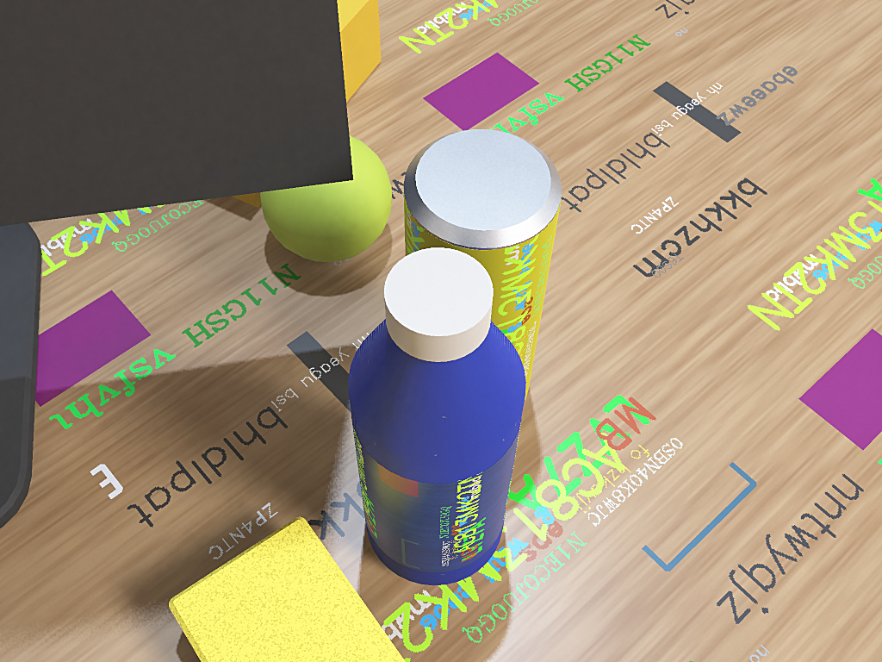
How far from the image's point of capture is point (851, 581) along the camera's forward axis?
38.9 cm

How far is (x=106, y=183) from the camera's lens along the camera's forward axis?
355 mm

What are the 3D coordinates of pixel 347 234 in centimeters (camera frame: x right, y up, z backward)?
(-4.2, 4.3, -44.0)

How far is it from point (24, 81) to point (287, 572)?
19.0cm

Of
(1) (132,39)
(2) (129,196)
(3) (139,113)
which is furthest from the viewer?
(2) (129,196)

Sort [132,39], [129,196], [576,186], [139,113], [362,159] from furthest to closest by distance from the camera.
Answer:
[576,186] → [362,159] → [129,196] → [139,113] → [132,39]

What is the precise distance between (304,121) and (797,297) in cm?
25.4

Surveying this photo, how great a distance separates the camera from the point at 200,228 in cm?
48.4

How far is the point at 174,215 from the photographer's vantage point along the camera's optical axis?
0.489 metres

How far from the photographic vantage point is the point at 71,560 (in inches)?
15.36

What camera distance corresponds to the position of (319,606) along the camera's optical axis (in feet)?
1.155

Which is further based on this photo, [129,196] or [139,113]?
[129,196]

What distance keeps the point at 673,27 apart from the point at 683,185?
12.4cm

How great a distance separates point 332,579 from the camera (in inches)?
14.07

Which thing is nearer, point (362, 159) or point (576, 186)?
point (362, 159)

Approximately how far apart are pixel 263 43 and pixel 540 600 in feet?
0.754

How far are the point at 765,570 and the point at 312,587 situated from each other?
0.589ft

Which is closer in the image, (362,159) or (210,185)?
(210,185)

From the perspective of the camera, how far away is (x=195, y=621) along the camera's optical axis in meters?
0.348

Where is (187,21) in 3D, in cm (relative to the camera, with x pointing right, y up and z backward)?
(-7.9, 9.6, -30.5)

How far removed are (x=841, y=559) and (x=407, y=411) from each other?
0.698 ft

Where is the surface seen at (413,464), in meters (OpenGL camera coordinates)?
(-0.008, -0.040, -0.298)

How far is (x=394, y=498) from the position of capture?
0.326m
